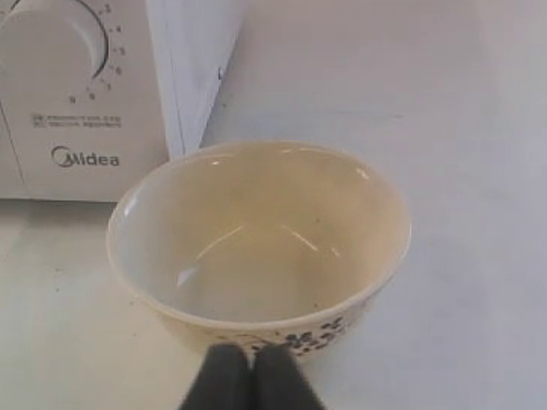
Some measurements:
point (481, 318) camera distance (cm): 34.6
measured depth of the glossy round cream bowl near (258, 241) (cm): 37.5
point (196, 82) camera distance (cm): 43.2
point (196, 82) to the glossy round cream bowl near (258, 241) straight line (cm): 11.3
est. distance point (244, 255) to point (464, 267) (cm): 11.0
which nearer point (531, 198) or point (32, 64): point (32, 64)
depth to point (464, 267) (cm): 37.6
